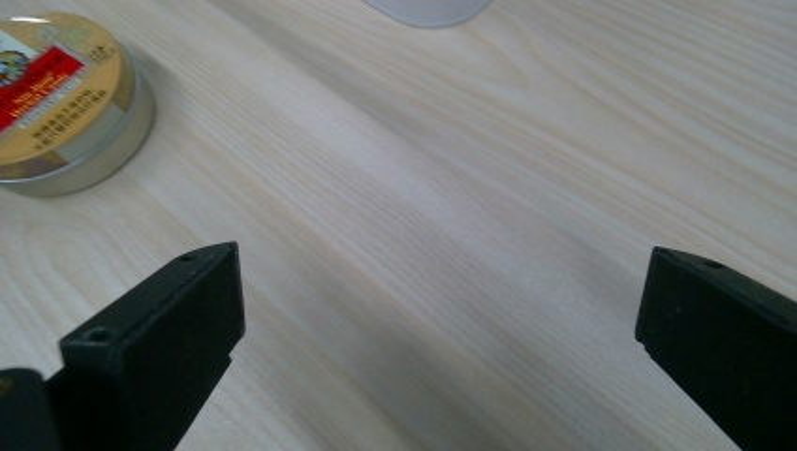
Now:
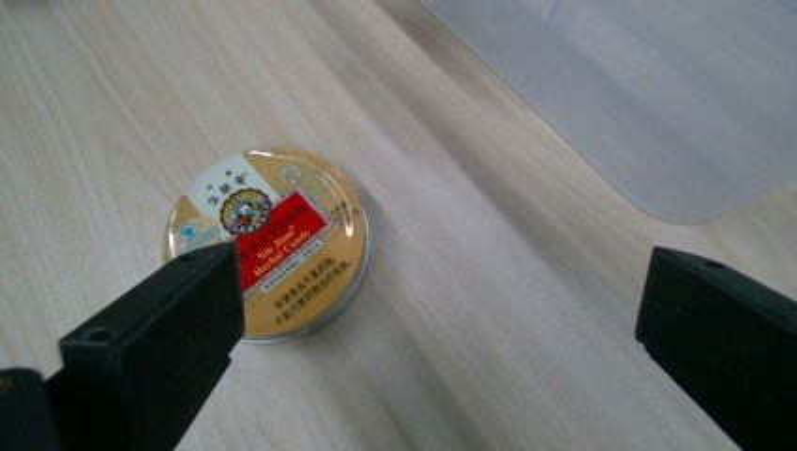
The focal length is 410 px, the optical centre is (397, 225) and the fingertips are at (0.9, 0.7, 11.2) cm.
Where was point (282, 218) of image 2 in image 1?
[40, 68]
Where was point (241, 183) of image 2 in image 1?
out of view
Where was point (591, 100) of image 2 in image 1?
out of view
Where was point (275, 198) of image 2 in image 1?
[31, 54]
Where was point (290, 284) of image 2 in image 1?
[49, 117]
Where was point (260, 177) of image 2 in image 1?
[16, 40]
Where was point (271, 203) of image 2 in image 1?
[28, 59]
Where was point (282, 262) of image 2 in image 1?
[40, 101]
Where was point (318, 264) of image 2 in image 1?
[76, 96]
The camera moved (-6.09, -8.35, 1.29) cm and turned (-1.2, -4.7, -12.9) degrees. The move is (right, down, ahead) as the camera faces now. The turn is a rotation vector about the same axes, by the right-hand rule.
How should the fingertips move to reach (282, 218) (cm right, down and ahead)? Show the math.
Match in image 1: (40, 68)
Lens distortion: small
Without the rotation = (40, 68) rotated by (1.2, 4.7, 12.9) degrees = (133, -1)
Parallax in y = -1 − 218 = -219 px
Pixels from centre = -1 − 225 = -226 px
Depth = (focal length × move down − pixels from centre × move ahead) ÷ parallax = (410 × (-8.35) − (-226) × 1.29) ÷ (-219) = (-3423.5 − (-291.54)) ÷ (-219) = -3131.96 ÷ (-219) = 14.3 cm
Right of the camera = (x − centre x) × depth ÷ focal length = (282 − 397) × 14.3 ÷ 410 = -4.0 cm
Down from the camera = (y − centre y) × depth ÷ focal length = (218 − 225) × 14.3 ÷ 410 = -0.2 cm
From the fingertips = (right, down, depth) − fingertips = (-4.0, -0.2, 14.3) − (0.9, 0.7, 11.2) = (-4.9, -0.9, 3.1) cm
Between the fingers? no
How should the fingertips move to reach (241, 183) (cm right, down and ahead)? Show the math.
Match in image 1: out of view, so can't triangulate
Depth ≈ 14.7 cm
Right of the camera = (x − centre x) × depth ÷ focal length = (241 − 397) × 14.7 ÷ 410 = -5.6 cm
Down from the camera = (y − centre y) × depth ÷ focal length = (183 − 225) × 14.7 ÷ 410 = -1.5 cm
From the fingertips = (right, down, depth) − fingertips = (-5.6, -1.5, 14.7) − (0.9, 0.7, 11.2) = (-6.5, -2.2, 3.5) cm
Between the fingers? no
